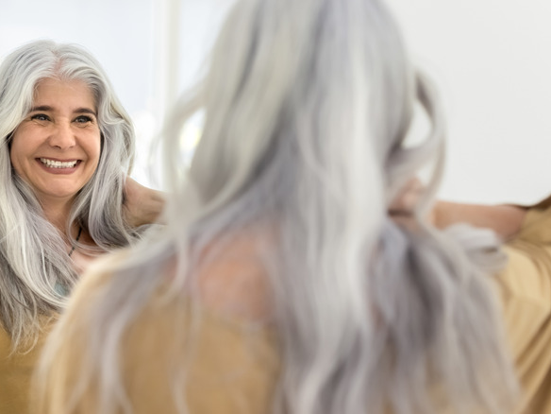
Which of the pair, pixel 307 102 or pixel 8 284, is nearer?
pixel 307 102

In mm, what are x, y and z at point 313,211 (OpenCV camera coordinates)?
(29, 3, 581)

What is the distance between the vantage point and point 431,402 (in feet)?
2.08

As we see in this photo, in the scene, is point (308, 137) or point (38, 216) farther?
point (38, 216)

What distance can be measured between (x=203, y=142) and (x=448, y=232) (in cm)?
23

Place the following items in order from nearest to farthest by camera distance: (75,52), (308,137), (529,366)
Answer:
(308,137) < (529,366) < (75,52)

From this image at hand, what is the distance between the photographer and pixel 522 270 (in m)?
0.67

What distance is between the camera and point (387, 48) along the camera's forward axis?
607 millimetres

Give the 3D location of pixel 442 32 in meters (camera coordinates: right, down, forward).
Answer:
(0.19, -0.20, 0.89)

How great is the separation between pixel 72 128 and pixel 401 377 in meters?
0.50

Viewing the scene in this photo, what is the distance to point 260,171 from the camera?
607 millimetres

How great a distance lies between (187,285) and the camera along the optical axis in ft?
1.99

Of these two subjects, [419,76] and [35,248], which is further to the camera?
[35,248]

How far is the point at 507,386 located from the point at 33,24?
0.62 meters

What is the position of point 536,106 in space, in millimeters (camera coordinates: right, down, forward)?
(307, -118, 909)

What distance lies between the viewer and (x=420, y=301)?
0.61 metres

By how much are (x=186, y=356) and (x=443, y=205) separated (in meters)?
0.33

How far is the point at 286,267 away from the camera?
59 centimetres

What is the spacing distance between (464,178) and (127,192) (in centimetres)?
40

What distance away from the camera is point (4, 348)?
33.7 inches

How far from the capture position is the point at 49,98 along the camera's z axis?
0.88m

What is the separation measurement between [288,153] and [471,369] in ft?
0.76

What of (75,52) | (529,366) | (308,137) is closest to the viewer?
(308,137)
